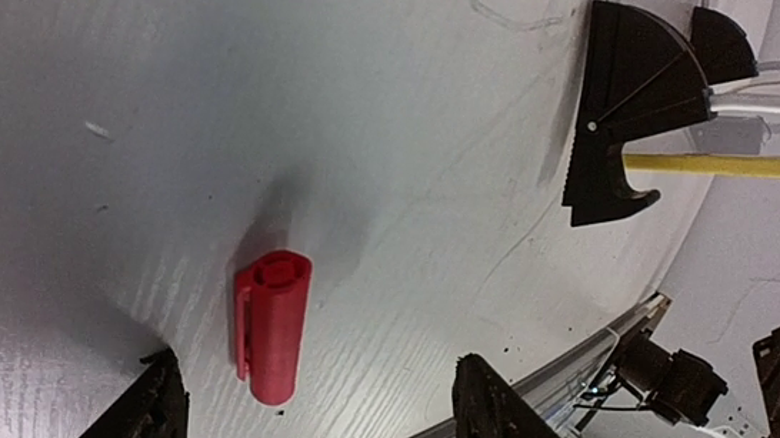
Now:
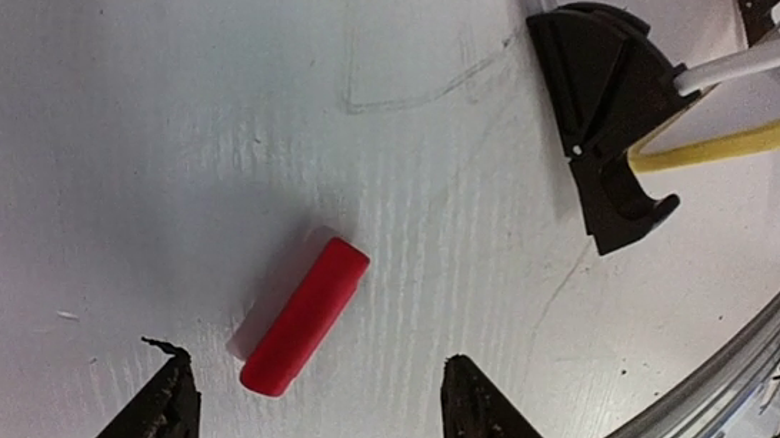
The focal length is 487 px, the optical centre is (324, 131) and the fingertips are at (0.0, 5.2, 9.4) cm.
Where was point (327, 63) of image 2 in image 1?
out of view
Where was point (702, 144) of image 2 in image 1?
[670, 156]
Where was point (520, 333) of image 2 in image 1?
[472, 282]
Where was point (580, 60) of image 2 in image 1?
[631, 52]
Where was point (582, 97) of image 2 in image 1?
[617, 82]
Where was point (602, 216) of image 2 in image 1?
[588, 191]
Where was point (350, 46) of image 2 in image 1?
out of view
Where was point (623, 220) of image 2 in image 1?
[613, 198]
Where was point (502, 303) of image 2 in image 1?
[475, 247]
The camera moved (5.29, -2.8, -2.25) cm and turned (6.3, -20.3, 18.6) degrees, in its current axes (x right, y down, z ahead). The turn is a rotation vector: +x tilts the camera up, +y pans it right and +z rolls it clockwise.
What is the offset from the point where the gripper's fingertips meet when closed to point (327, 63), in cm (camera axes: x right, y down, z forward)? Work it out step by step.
In image 1: out of view, so can't triangulate
Depth by eye ≈ 10.9 cm
Right of the camera = (x - centre x) × depth / focal length = (327 - 324) × 10.9 / 487 = 0.1 cm
Down from the camera = (y - centre y) × depth / focal length = (63 - 131) × 10.9 / 487 = -1.5 cm
Offset = (right, down, depth) - fingertips = (0.1, -1.5, 10.9) - (0.0, 5.2, 9.4) = (0.1, -6.7, 1.5) cm
Between the fingers? no
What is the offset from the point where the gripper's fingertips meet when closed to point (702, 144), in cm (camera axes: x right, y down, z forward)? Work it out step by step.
In image 1: (670, 156)
Lens distortion: too large to triangulate
Depth by eye ≈ 10.1 cm
Right of the camera ≈ 9.9 cm
Down from the camera ≈ 0.4 cm
Offset = (right, down, depth) - fingertips = (9.9, 0.4, 10.1) - (0.0, 5.2, 9.4) = (9.9, -4.8, 0.7) cm
Between the fingers? no
